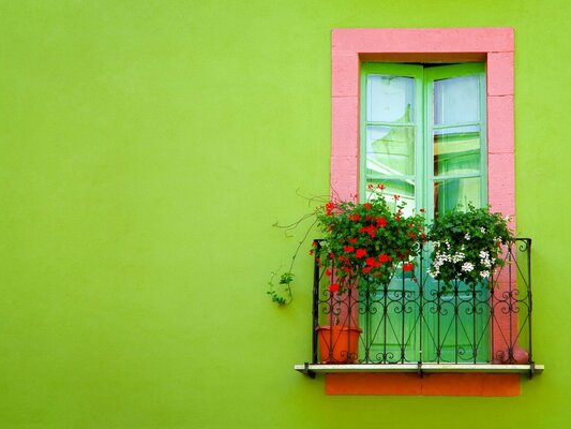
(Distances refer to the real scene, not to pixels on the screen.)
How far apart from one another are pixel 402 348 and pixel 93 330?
2.09 m

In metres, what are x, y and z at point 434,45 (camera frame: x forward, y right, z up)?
(8.88, 1.03, 1.16)

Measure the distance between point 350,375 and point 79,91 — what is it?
2.75 metres

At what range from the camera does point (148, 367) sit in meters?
8.62

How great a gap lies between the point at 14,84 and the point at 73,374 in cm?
210

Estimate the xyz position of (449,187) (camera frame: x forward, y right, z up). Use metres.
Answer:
(8.95, 1.14, 0.19)

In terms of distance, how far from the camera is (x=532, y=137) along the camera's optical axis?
8660 millimetres

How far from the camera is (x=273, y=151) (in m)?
8.82

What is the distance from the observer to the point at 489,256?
8.24 m

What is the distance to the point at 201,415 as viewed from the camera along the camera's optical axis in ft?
27.9

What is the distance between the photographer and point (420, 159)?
902 cm

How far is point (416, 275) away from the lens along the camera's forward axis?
345 inches

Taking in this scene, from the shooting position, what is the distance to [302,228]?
8.68m

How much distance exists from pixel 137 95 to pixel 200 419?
7.50ft

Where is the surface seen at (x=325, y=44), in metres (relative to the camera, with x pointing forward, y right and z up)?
(8.92, 0.27, 1.18)

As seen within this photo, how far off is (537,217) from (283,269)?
1.73 metres

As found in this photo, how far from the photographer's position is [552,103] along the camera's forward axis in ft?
28.5

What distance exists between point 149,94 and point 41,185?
98 cm
